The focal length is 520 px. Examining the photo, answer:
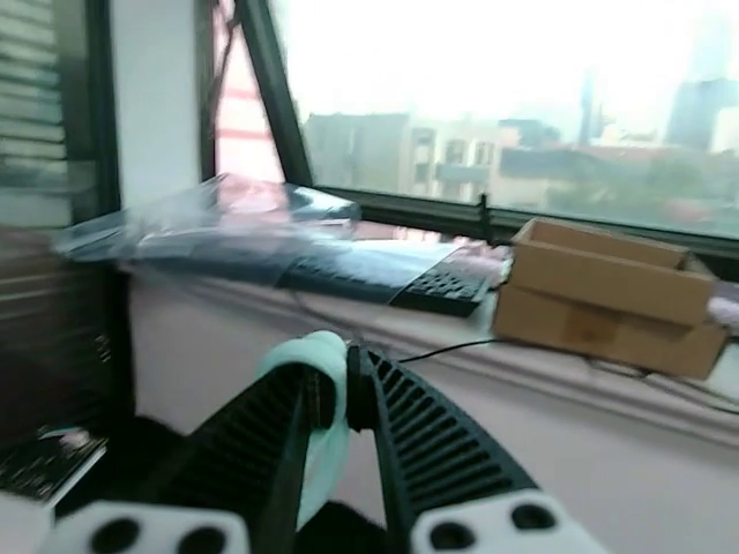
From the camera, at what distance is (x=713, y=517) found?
45.4 cm

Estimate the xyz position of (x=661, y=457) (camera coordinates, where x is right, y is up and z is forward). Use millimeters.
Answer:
(263, -170, 469)

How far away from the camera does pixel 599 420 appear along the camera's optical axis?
1.612ft

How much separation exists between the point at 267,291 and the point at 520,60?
0.54m

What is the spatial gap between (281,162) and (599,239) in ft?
1.97

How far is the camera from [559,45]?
796 millimetres

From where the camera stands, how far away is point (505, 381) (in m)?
0.53

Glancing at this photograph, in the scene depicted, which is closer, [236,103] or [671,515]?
[671,515]

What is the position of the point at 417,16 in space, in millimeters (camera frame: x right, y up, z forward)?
(85, 417, 875)

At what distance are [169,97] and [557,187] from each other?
679mm

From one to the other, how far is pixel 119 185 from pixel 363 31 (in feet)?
1.61

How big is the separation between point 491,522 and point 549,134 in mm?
865

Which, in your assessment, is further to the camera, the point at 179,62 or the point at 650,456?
the point at 179,62

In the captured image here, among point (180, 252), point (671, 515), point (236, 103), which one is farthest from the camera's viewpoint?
point (236, 103)

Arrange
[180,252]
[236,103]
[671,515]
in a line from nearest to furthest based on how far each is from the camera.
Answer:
1. [671,515]
2. [180,252]
3. [236,103]

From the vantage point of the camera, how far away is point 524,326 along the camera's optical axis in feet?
1.74

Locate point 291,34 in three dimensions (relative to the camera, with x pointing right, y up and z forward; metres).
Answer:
(-0.139, 0.436, 0.982)

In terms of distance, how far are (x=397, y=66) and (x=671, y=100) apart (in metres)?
0.43

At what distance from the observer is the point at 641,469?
48.1 centimetres

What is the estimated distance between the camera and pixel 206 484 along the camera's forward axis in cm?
8.7

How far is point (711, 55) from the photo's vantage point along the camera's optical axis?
0.71m

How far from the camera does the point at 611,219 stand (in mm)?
855
